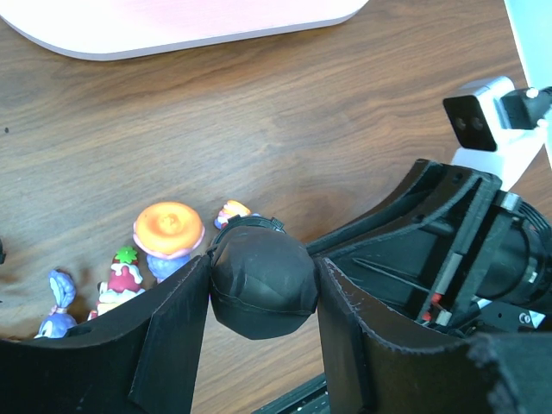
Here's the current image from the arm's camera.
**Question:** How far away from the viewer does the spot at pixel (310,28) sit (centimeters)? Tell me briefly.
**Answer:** About 37.8 cm.

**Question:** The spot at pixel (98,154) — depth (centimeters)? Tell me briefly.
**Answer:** 31.0 cm from the camera.

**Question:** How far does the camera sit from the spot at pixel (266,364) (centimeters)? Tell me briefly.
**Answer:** Approximately 35.3 cm.

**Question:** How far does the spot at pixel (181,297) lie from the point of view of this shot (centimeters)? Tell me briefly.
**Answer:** The spot at pixel (181,297) sits about 9.8 cm away.

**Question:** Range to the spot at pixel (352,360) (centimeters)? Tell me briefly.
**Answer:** About 7.3 cm from the camera.

